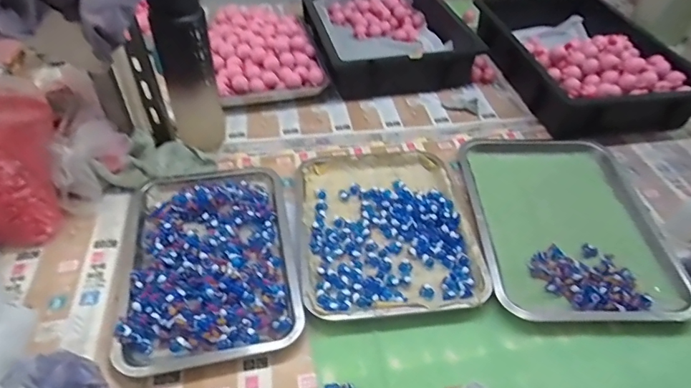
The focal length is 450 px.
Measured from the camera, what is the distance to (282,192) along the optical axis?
2.316 feet

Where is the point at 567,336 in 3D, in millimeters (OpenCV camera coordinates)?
(271, 173, 543)

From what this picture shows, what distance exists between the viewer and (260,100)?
2.878 ft

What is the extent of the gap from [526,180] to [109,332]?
2.063 feet

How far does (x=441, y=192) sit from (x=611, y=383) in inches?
13.03

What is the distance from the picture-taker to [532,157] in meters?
0.774

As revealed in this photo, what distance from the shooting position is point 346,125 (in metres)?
0.849

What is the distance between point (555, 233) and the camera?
65.5 centimetres

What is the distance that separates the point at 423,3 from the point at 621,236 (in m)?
0.759

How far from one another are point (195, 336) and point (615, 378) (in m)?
0.488

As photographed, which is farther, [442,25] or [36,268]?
[442,25]

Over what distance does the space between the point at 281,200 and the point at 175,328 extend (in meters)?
0.241

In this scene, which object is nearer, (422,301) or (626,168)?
(422,301)

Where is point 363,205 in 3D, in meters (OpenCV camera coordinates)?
(0.028, 0.017, 0.692)

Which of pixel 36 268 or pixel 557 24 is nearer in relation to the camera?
pixel 36 268

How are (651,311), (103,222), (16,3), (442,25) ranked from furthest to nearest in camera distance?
(442,25), (103,222), (651,311), (16,3)

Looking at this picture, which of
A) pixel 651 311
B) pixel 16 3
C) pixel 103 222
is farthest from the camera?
pixel 103 222

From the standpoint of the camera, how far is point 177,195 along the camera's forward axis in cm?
65.8

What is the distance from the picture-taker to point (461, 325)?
550mm

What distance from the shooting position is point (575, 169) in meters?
0.754

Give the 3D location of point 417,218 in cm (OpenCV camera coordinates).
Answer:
(10.6, 3.6, 66.3)

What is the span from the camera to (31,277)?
579 mm

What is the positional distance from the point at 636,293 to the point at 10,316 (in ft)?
2.326
